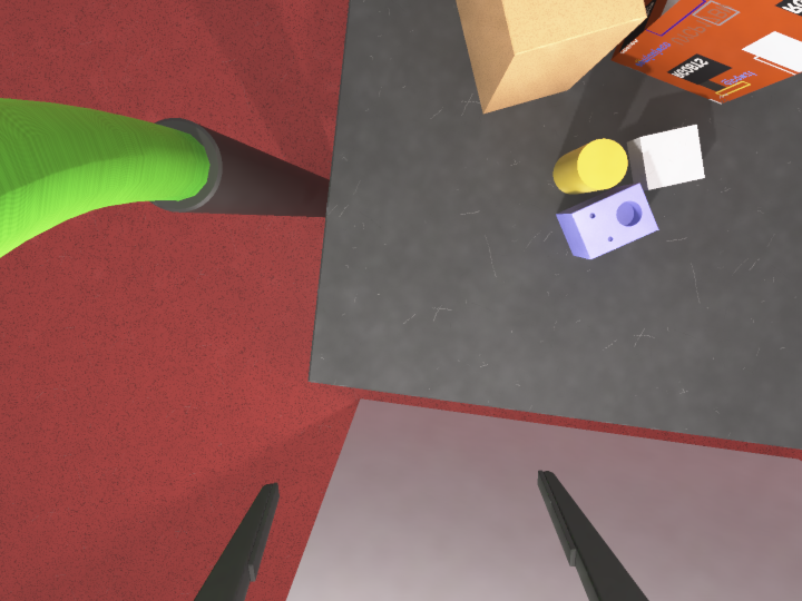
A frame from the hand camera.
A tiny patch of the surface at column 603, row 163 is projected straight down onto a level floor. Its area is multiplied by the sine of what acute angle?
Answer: 90 deg.
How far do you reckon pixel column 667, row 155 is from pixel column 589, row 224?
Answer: 101 mm.
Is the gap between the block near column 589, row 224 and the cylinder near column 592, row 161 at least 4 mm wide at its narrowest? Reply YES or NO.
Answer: YES.
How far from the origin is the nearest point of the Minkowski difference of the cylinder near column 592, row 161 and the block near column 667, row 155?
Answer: 34 mm.
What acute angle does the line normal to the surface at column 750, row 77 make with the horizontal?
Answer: 0 deg.
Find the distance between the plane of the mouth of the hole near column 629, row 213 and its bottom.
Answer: 20 mm.
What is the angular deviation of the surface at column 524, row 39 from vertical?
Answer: 90 deg.
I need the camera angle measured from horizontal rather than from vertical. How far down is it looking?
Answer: 82 deg.
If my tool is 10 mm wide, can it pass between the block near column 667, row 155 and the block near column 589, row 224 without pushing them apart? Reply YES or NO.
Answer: YES.
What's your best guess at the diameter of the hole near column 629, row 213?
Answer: 22 mm.
